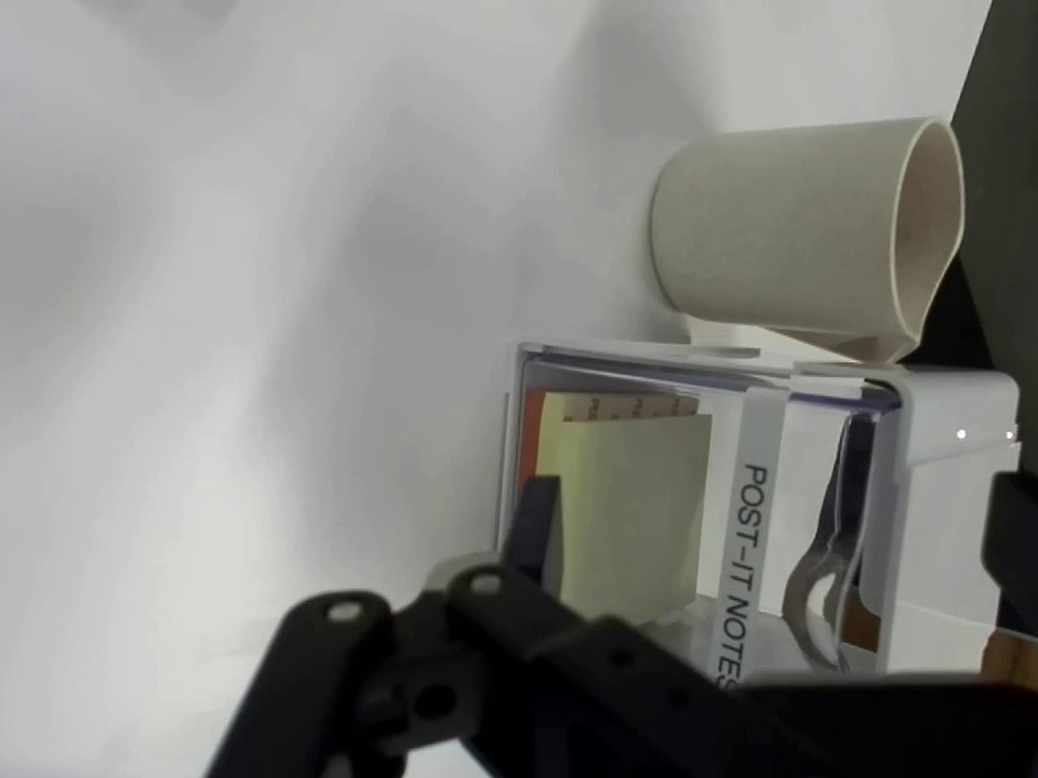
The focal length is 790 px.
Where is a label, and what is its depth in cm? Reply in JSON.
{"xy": [767, 401], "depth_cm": 20.5}
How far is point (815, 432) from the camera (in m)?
0.200
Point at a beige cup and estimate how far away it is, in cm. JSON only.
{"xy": [810, 214], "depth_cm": 27.5}
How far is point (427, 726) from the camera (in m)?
0.114
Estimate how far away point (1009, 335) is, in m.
3.758
